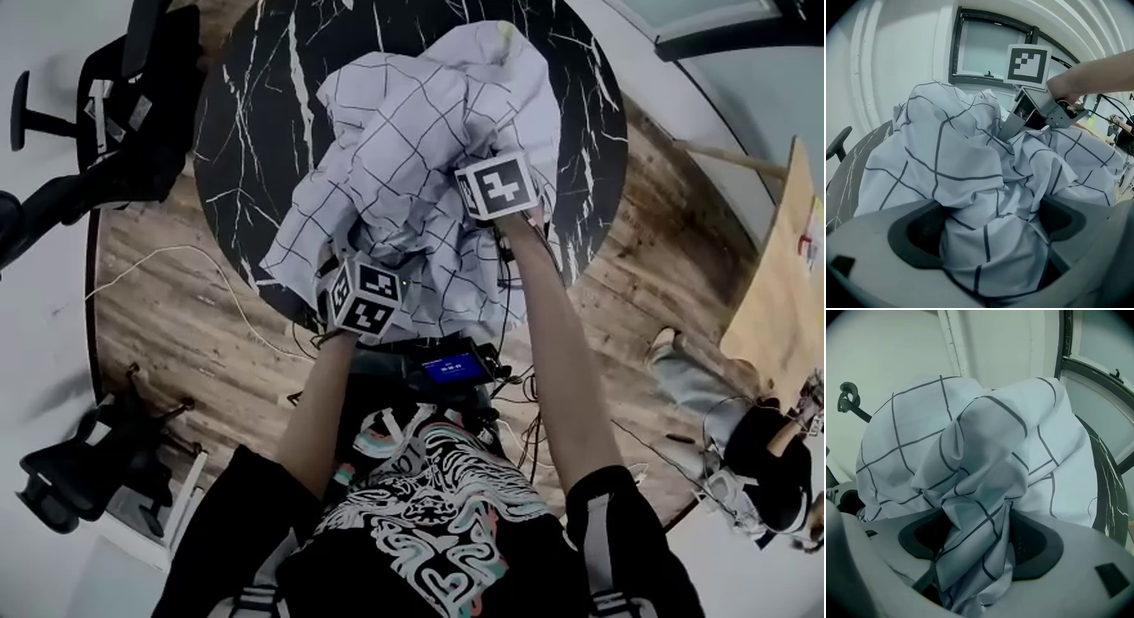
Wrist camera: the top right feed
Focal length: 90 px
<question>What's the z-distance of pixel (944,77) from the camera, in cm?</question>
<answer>64.1</answer>
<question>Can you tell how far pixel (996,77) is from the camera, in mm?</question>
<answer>875</answer>
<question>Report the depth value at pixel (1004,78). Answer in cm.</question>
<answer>11.0</answer>
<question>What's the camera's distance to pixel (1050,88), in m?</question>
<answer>0.086</answer>
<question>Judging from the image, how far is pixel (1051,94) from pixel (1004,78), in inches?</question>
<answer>2.8</answer>
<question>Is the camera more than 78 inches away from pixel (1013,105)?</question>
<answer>No</answer>
